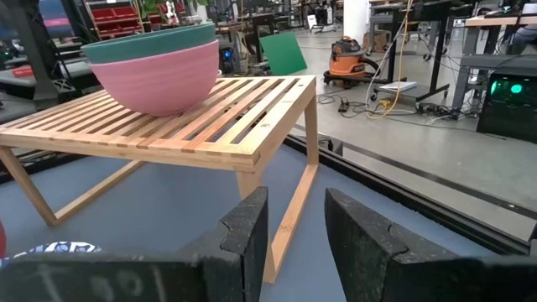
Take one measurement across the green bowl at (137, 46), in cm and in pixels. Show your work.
Physical size ≈ 13.6 cm
Edge pixels: (86, 55), (214, 33)
Size in the image = √((214 − 86)² + (55 − 33)²) = 130 px
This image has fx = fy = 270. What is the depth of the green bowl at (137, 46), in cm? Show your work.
Distance = focal length × physical size ÷ size in the image = 270 × 13.6 ÷ 130 = 28.2 cm
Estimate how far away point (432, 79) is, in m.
2.586
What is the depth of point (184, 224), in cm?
40.8
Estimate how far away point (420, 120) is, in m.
2.389
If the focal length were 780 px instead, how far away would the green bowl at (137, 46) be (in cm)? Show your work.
Distance = focal length × physical size ÷ size in the image = 780 × 13.6 ÷ 130 = 81.6 cm
